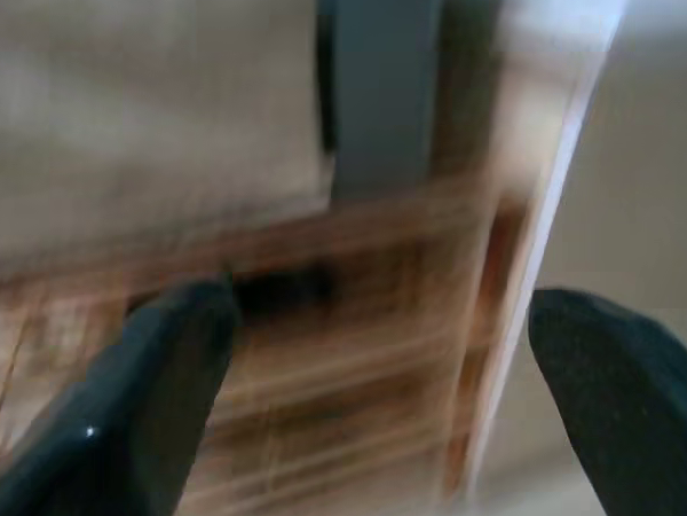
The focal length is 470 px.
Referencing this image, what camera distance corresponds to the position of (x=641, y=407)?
6.7 centimetres

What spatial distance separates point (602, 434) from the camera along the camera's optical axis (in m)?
0.077

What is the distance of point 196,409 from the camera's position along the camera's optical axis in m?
0.080

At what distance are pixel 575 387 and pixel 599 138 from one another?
1.207 ft

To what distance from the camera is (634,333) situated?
7.3 centimetres

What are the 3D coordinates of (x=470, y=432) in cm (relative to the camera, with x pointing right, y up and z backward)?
(21.3, -29.6, -78.0)

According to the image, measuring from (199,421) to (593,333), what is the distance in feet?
0.231

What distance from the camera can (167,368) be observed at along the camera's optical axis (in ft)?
0.220

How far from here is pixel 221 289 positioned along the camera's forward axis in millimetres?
94

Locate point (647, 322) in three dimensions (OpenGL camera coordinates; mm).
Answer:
(49, -11, -74)

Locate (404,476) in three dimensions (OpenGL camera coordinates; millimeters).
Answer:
(112, -400, -847)

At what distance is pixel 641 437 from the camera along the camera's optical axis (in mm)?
68

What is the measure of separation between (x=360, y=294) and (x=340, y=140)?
310 mm

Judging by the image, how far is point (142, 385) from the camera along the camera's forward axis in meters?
0.062

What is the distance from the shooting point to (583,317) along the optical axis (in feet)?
0.267
